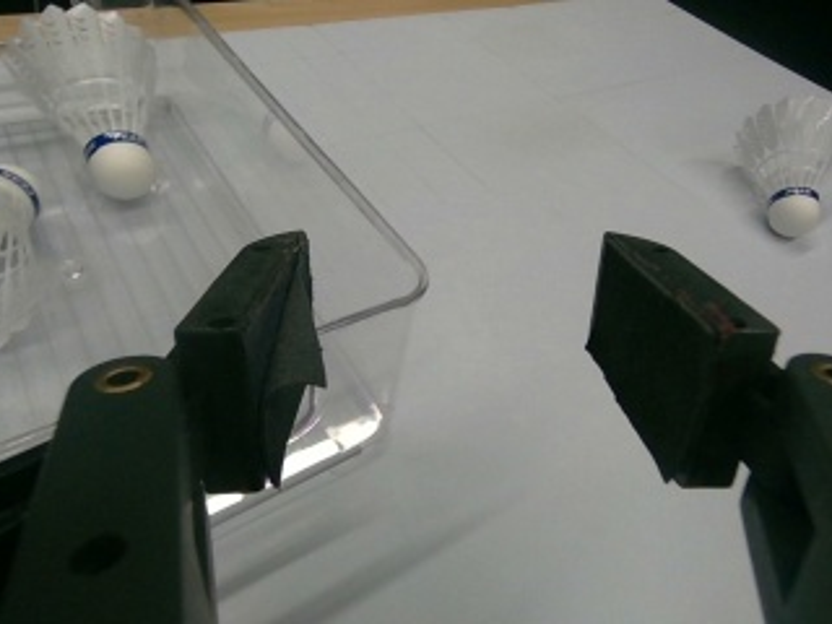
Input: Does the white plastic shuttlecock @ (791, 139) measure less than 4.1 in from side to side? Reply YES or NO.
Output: YES
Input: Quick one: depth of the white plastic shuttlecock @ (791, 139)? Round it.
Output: roughly 13 in
